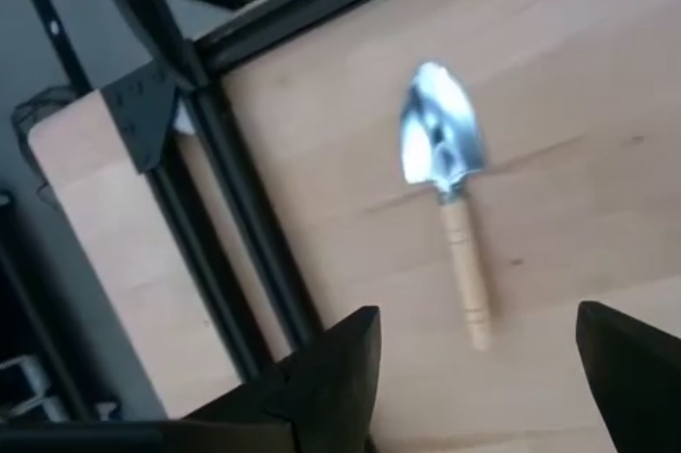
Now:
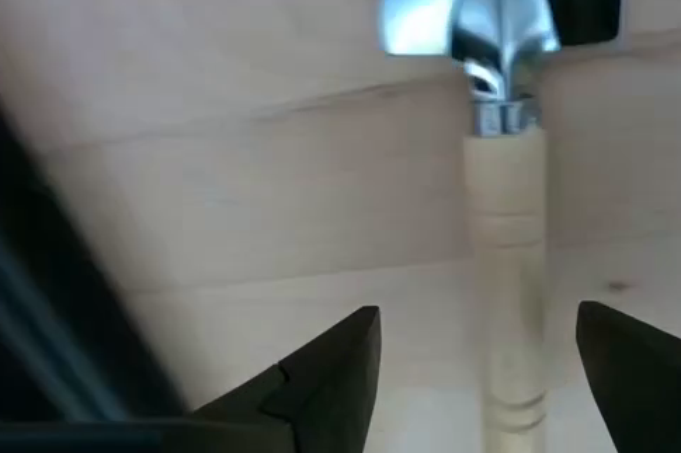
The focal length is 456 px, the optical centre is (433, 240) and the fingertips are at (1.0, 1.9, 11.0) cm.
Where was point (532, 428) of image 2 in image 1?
[483, 322]
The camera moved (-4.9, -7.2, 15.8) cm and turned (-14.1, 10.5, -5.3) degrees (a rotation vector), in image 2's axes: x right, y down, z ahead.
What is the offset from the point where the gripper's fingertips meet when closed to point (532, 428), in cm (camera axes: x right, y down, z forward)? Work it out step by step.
Same point in image 1: (483, 322)
Lens distortion: small
Without the rotation = (483, 322) rotated by (14.1, -10.5, 5.3) degrees = (396, 209)
Shift in y = 209 - 428 = -219 px
Pixels from centre = 209 - 240 = -31 px
Depth = (focal length * move down - pixels from centre * move ahead) / shift = (456 * (-7.2) - (-31) * 15.8) / (-219) = (-3283.2 - (-489.8)) / (-219) = -2793.4 / (-219) = 12.8 cm
Right of the camera = (x - centre x) * depth / focal length = (532 - 433) * 12.8 / 456 = 2.8 cm
Down from the camera = (y - centre y) * depth / focal length = (428 - 240) * 12.8 / 456 = 5.3 cm
Offset = (right, down, depth) - fingertips = (2.8, 5.3, 12.8) - (1.0, 1.9, 11.0) = (1.8, 3.4, 1.8) cm
Between the fingers? no
